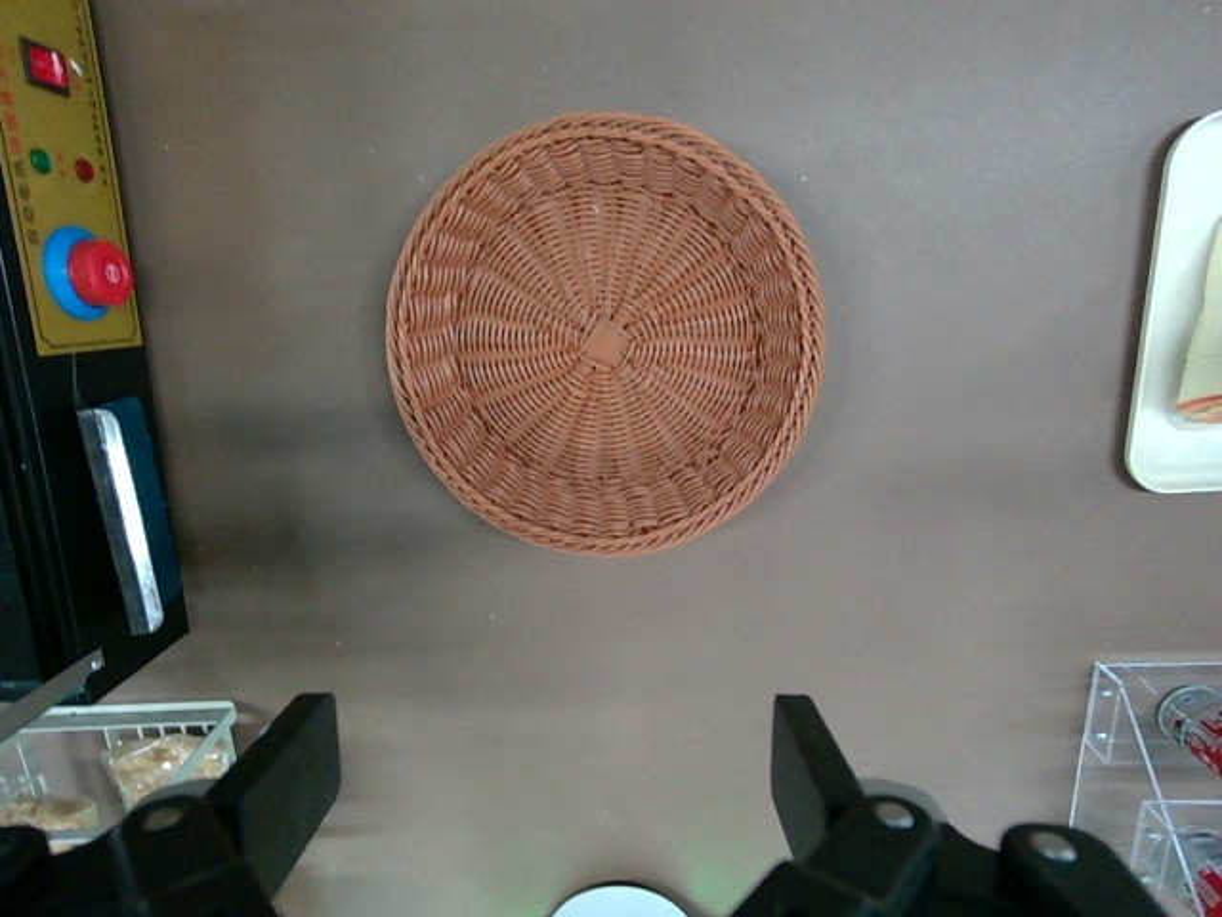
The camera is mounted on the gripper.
If I drew a straight line from the tray at 1173,457 to the basket at 604,310, how long would it be?
About 439 mm.
